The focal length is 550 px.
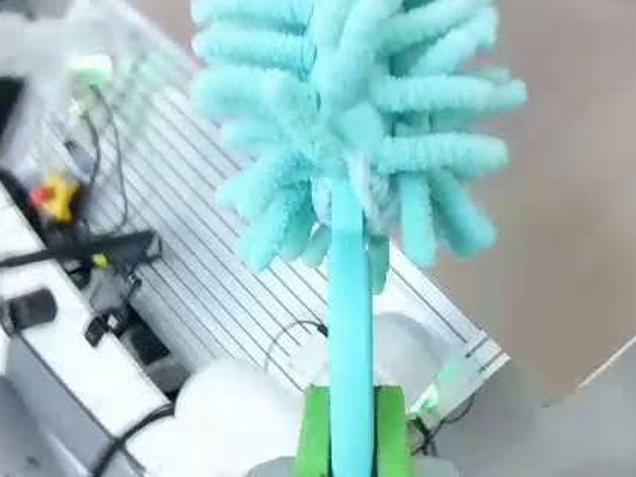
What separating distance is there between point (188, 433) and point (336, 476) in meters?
0.387

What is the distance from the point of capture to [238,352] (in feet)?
3.078

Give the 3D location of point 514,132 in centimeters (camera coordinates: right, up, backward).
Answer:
(21.2, 11.8, -56.4)

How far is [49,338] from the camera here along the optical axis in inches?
40.25

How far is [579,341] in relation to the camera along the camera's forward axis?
0.561 meters

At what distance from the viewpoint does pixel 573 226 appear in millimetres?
549

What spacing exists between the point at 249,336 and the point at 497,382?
2.796ft

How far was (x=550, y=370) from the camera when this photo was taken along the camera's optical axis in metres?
0.580

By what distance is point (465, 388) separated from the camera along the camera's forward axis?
0.754 metres

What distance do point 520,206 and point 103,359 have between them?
778 millimetres

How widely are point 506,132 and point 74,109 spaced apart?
0.786m

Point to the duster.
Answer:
(355, 77)

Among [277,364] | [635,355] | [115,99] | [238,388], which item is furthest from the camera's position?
[635,355]

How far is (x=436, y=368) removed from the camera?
0.757 m

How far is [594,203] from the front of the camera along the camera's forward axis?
0.535 metres

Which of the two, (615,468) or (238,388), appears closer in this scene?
(238,388)

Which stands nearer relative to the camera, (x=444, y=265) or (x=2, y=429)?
(x=444, y=265)

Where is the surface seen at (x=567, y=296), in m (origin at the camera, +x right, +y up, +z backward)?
(0.276, -0.060, -0.561)
